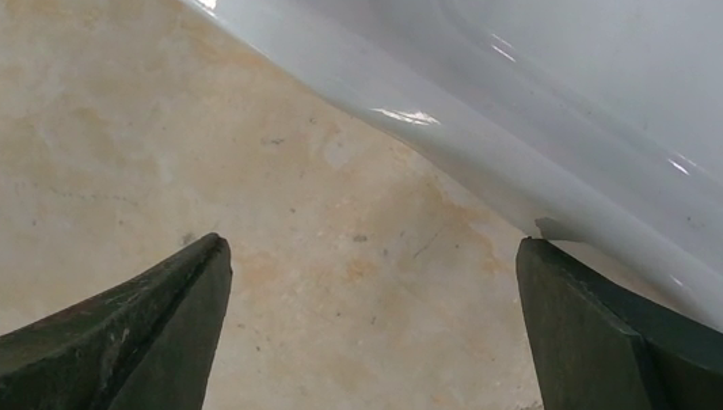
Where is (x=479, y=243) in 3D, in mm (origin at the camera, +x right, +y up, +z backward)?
(54, -17, -265)

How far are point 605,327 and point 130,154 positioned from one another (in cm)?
25.7

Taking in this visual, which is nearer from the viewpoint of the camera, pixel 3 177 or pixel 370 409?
pixel 370 409

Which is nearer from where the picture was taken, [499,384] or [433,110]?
[433,110]

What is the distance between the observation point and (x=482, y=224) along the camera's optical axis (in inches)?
10.44

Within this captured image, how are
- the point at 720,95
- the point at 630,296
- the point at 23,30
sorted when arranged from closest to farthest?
the point at 630,296
the point at 720,95
the point at 23,30

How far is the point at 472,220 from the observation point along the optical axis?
0.872 feet

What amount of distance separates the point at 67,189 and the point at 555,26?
0.820ft

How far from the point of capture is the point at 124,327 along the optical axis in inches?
3.65

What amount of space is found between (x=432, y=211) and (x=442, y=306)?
0.143 ft

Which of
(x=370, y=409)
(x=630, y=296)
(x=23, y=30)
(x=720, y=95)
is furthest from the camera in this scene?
(x=23, y=30)

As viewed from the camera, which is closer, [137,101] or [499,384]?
[499,384]

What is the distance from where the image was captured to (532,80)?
0.840 feet

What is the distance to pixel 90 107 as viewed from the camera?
298 mm

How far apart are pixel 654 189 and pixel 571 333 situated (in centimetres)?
16.9

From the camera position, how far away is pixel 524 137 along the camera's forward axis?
25.9 centimetres

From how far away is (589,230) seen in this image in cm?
11.7

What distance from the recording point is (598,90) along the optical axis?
0.823 ft

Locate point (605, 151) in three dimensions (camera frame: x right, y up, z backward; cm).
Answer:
(10.8, 2.4, -25.2)

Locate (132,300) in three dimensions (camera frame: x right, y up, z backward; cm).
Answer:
(-3.9, -1.6, -10.2)

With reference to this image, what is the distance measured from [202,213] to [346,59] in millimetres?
185

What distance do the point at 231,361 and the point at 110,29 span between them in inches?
6.89

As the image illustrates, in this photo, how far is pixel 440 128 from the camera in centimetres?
12.0
